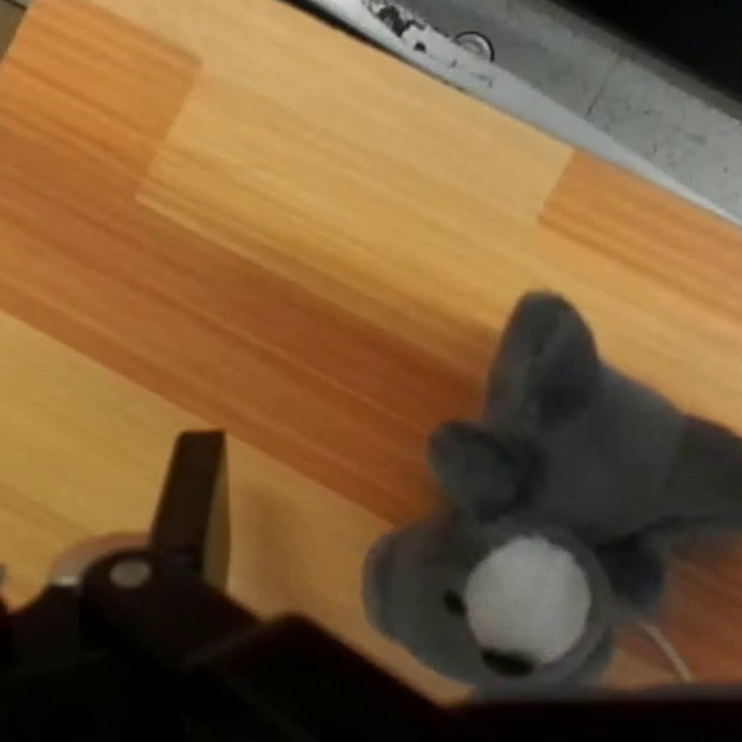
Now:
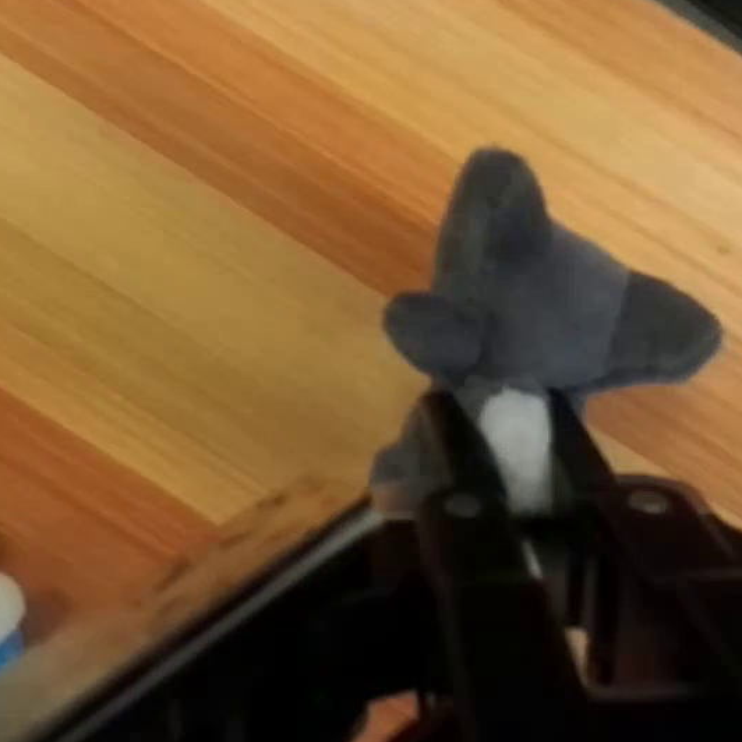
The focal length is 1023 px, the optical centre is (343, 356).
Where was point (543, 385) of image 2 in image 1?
moved
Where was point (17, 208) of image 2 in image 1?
[110, 518]
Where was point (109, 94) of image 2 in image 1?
[203, 389]
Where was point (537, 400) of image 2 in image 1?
moved
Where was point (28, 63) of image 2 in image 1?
[114, 362]
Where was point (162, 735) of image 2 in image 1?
on the gripper
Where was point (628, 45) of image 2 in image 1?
out of view
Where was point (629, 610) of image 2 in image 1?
on the gripper
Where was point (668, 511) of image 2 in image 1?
on the gripper
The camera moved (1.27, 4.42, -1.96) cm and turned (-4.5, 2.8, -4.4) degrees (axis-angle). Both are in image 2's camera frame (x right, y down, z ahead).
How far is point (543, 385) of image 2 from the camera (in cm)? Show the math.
In image 1: it moved, so can't triangulate
Estimated depth ≈ 17.1 cm
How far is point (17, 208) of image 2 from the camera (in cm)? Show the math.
In image 1: (110, 518)
Lens distortion: small
Corrected for the turn = (110, 518) rotated by (4.5, -2.8, 4.4) degrees = (50, 418)
Parallax in y = 418 - 208 = 210 px
Pixels from centre = 418 - 356 = 62 px
Depth = (focal length × move down - pixels from centre × move ahead) / parallax = (1023 × 4.42 - 62 × (-1.96)) / 210 = (4521.66 - (-121.52)) / 210 = 4643.18 / 210 = 22.1 cm
